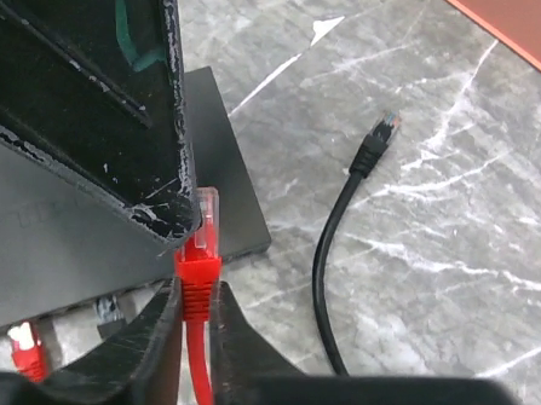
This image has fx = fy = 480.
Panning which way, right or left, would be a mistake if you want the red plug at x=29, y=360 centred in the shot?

right

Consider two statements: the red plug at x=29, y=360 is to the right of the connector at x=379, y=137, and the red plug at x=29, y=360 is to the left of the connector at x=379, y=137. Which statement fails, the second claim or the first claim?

the first claim

